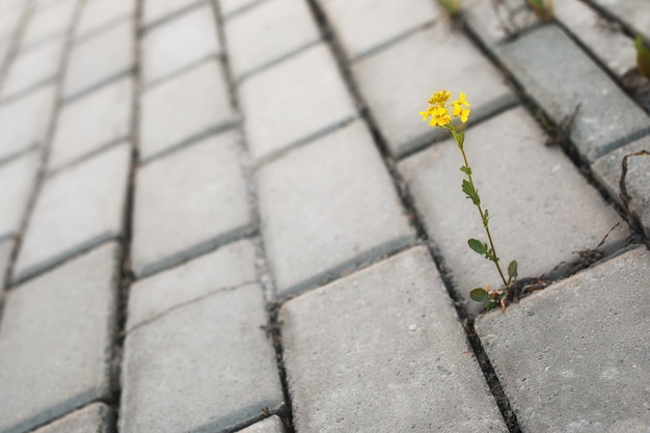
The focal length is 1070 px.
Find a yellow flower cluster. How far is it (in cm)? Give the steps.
Position in the image: (443, 110)
Edge pixels: (420, 113), (468, 104)
Size in pixels = sqrt((468 - 420)^2 + (113 - 104)^2) = 49 px
Actual size: about 2.8 cm
Distance = focal length * actual size / size in pixels = 1070 * 2.8 / 49 = 61.1 cm
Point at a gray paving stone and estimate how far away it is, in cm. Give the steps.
Position in the image: (509, 203)
Edge pixels: (399, 169), (627, 234)
Size in pixels = sqrt((627 - 399)^2 + (234 - 169)^2) = 237 px
Actual size: about 15.6 cm
Distance = focal length * actual size / size in pixels = 1070 * 15.6 / 237 = 70.4 cm
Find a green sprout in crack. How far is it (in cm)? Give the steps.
Position in the image: (471, 193)
Edge pixels: (442, 89), (503, 309)
Size in pixels = sqrt((503 - 442)^2 + (309 - 89)^2) = 228 px
Actual size: about 13.1 cm
Distance = focal length * actual size / size in pixels = 1070 * 13.1 / 228 = 61.5 cm
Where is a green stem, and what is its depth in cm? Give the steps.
Position in the image: (478, 207)
Edge pixels: (453, 124), (509, 292)
Size in pixels = sqrt((509 - 453)^2 + (292 - 124)^2) = 177 px
Actual size: about 9.9 cm
Distance = focal length * actual size / size in pixels = 1070 * 9.9 / 177 = 59.8 cm
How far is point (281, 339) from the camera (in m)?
0.683
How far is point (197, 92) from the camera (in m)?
0.977
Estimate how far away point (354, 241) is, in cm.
72.7
